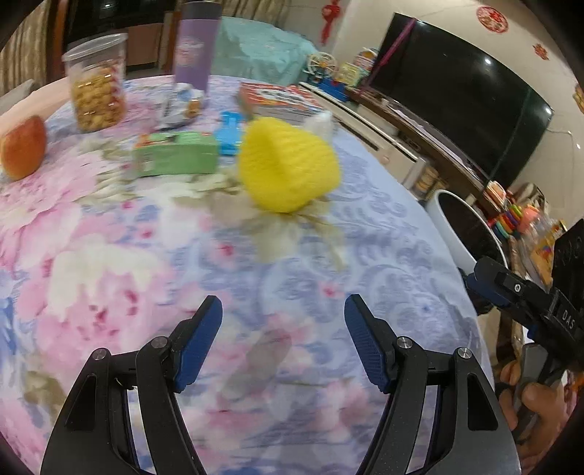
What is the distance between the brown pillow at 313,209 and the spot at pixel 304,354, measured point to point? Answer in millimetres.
Not in the image
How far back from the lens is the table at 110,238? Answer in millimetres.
~139 millimeters
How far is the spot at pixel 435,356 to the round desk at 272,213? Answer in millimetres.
No round desk visible
